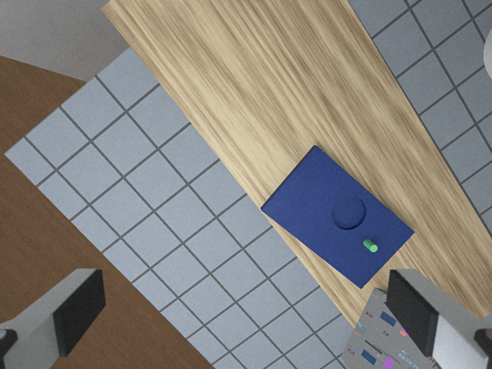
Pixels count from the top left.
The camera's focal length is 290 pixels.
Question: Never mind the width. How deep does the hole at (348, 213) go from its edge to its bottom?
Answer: About 0.7 centimeters.

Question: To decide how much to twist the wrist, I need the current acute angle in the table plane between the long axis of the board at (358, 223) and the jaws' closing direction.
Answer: About 40°.

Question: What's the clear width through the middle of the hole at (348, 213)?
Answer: About 4.4 centimeters.

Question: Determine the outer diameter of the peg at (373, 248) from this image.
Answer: About 0.9 centimeters.

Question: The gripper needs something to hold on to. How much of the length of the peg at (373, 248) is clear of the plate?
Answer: About 1.8 centimeters.

